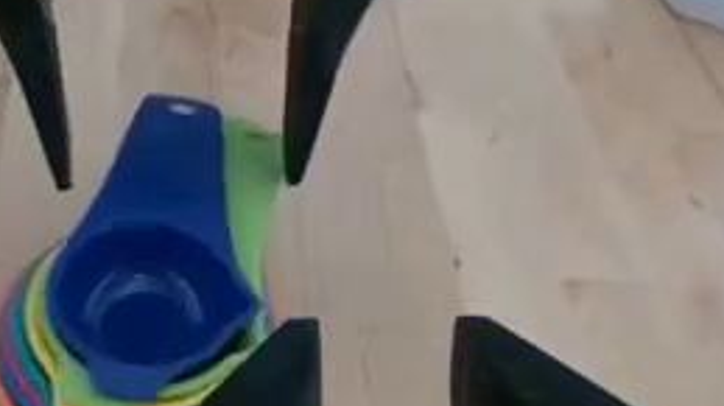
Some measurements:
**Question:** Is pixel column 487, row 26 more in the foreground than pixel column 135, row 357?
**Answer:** No

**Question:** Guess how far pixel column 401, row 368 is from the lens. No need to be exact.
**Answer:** 33 centimeters

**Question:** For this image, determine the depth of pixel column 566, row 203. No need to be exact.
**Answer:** 41 centimeters

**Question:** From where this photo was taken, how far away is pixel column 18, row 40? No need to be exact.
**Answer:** 26 centimeters

